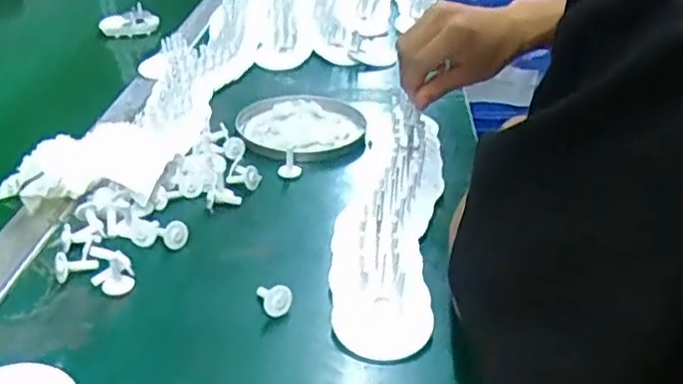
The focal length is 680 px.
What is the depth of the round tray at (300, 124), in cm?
69.6
